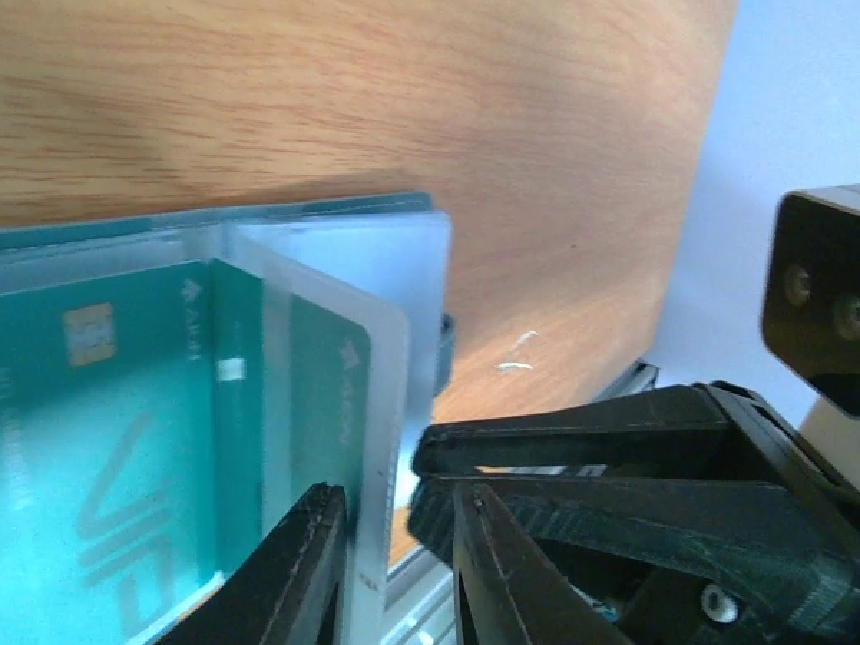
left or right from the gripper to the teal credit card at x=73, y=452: left
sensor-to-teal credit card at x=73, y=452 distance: 10.1 centimeters
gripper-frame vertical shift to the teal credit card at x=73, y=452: up by 0.6 centimeters
